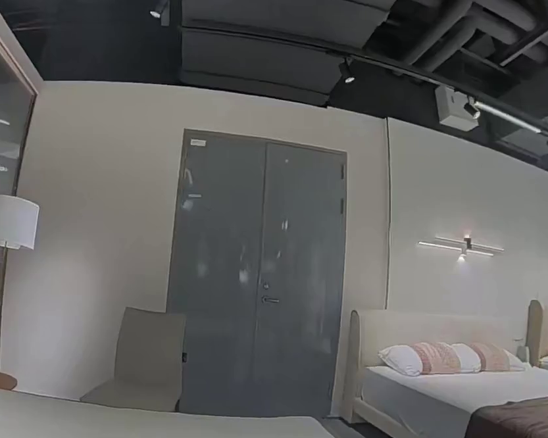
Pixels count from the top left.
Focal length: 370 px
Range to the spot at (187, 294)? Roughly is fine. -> approx. 2.8 m
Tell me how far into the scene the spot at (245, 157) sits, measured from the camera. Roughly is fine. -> approx. 3.2 m
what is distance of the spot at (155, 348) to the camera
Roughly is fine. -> approx. 1.9 m
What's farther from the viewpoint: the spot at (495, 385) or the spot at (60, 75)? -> the spot at (60, 75)
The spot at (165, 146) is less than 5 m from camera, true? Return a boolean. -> true
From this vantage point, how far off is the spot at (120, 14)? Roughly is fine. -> approx. 3.2 m
